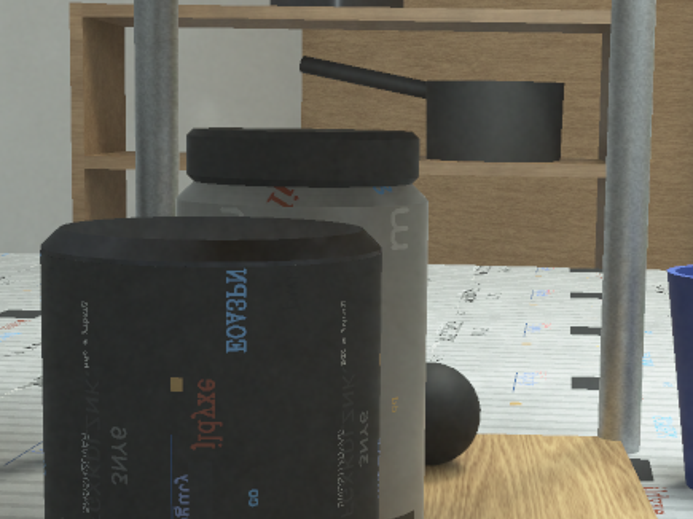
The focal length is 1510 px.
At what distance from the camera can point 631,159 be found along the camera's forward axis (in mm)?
615

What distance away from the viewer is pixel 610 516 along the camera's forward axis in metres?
0.509

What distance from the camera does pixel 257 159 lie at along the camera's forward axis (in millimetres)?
411

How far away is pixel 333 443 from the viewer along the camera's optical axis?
0.313 m

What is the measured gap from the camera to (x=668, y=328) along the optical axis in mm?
996

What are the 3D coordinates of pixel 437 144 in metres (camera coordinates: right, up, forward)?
(0.109, 0.139, 1.824)

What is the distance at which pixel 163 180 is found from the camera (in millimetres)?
632

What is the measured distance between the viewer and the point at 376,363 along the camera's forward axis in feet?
1.078

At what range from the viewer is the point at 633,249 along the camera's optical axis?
2.030ft

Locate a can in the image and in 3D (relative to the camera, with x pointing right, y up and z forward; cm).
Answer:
(211, 484), at (-2.7, -4.5, 30.2)
